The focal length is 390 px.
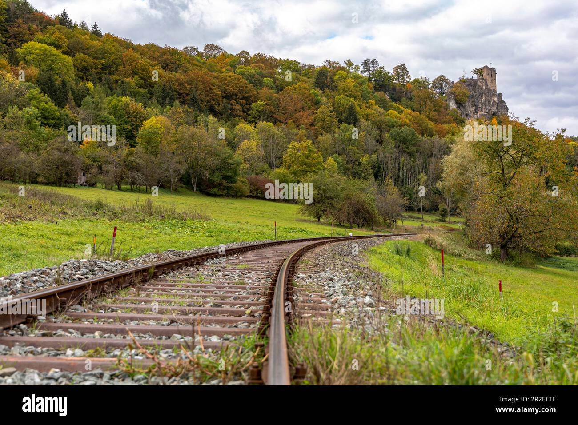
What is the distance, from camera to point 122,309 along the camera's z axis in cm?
516

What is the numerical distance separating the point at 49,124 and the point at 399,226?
6311cm

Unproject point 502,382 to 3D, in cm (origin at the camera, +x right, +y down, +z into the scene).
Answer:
(160, 128, 291)

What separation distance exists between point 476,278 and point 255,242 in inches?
398

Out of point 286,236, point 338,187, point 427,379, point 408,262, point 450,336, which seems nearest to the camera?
point 427,379

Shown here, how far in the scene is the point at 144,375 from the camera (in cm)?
295

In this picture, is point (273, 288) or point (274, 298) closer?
point (274, 298)

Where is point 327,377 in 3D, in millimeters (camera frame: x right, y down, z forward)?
(268, 1166, 2740)

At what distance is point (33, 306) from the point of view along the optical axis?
4.50m

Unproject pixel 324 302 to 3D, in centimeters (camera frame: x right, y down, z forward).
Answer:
(59, 147, 639)

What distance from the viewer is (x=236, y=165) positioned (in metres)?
67.1

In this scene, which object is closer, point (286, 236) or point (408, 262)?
point (408, 262)

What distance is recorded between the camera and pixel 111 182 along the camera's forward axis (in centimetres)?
5341

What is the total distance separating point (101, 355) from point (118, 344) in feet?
0.76

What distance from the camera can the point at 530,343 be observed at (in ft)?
18.4

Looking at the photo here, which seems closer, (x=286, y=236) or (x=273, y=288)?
(x=273, y=288)

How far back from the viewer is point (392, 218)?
54.9 m

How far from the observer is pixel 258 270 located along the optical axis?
32.1 feet

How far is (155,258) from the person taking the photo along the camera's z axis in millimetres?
11070

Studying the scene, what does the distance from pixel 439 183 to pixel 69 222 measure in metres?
50.4

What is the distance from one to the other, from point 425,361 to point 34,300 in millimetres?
4369

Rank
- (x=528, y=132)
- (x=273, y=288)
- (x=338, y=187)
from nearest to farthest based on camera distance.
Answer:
(x=273, y=288)
(x=528, y=132)
(x=338, y=187)
